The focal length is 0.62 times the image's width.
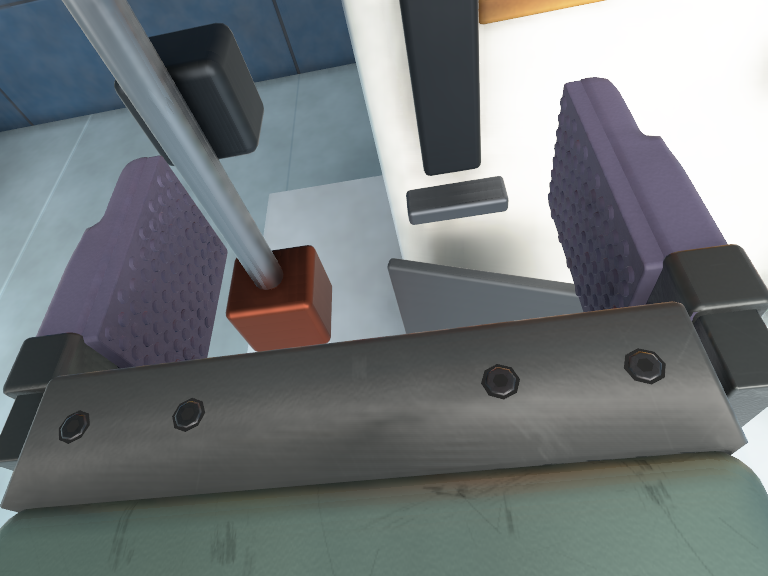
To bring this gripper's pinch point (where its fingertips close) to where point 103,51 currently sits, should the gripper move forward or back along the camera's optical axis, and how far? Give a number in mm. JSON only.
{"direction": "forward", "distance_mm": 47}

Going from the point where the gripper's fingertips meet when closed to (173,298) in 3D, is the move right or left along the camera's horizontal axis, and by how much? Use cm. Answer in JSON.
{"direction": "left", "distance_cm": 4.6}

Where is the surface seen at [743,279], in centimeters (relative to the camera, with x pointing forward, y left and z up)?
(7.1, -5.2, 0.1)

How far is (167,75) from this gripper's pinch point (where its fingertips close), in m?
0.118

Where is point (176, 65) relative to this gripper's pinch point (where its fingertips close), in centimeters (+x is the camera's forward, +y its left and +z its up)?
(7.8, 8.4, 6.6)

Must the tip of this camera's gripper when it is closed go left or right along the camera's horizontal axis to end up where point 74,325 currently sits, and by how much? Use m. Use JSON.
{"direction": "left", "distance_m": 0.053}

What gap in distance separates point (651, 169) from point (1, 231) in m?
1.282

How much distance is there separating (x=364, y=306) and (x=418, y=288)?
21.2 centimetres

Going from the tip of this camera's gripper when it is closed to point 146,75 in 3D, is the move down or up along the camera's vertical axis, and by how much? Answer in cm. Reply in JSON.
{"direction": "up", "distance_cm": 5.2}

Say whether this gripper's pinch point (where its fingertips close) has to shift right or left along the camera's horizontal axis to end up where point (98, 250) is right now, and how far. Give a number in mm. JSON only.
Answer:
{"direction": "left", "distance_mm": 55}

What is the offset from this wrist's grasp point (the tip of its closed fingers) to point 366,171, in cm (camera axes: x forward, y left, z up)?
(80.8, 3.0, 19.6)

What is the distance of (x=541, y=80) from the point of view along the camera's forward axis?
10.98 inches

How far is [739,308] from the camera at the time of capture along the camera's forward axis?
0.070 metres

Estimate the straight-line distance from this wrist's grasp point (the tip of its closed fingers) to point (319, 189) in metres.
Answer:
0.565

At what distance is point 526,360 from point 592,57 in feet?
0.867

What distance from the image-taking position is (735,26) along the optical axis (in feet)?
0.846

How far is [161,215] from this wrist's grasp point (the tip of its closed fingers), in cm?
5.1

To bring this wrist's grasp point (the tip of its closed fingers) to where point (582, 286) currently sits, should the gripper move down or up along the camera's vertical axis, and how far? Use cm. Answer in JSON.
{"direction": "down", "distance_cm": 2.8}

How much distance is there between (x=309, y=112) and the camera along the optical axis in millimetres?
1081

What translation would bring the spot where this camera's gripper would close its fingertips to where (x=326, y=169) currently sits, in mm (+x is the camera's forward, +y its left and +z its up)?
(832, 109, 205)
